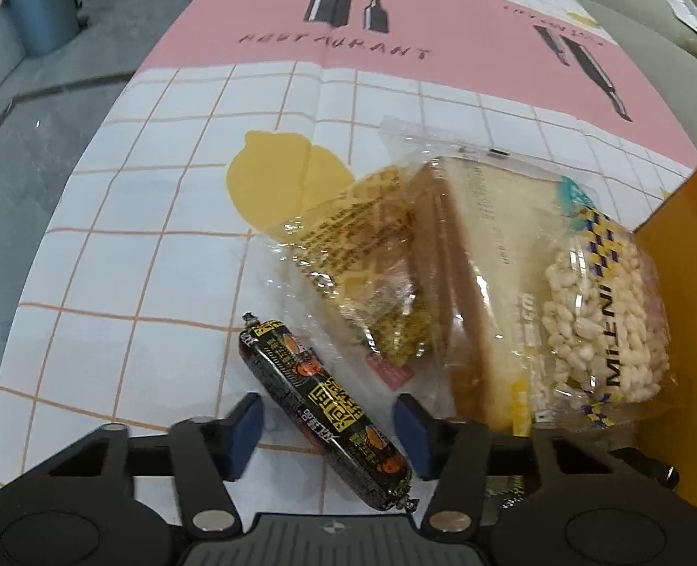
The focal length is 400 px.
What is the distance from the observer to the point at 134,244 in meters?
0.191

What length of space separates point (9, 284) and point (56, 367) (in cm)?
68.5

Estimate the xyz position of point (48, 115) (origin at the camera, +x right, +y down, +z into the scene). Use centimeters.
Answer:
(-83.8, -49.7, 83.2)

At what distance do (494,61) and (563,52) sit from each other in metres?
0.140

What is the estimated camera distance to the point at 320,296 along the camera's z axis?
16.4cm

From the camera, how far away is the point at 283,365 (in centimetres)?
14.7

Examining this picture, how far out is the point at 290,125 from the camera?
0.784ft

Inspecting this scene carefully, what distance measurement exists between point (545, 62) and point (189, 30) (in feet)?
1.173

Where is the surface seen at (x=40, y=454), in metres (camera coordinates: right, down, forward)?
(-0.145, 0.079, 0.136)

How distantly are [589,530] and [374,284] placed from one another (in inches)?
4.79

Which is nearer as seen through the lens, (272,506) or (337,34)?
(272,506)

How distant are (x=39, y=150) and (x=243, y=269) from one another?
3.273ft

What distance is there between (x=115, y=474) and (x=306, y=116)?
9.17 inches

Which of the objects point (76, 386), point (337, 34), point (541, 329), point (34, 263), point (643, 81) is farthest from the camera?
point (643, 81)

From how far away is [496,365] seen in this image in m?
0.130

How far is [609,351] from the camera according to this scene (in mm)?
125

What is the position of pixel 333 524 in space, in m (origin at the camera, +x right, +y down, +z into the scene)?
(-0.002, 0.041, 0.059)

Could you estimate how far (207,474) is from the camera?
0.232 feet

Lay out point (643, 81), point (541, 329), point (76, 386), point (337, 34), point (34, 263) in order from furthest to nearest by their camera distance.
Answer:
1. point (643, 81)
2. point (337, 34)
3. point (34, 263)
4. point (76, 386)
5. point (541, 329)

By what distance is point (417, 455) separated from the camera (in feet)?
0.345

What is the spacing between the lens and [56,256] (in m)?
0.186

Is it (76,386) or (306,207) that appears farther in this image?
(306,207)

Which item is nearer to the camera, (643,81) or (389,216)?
(389,216)
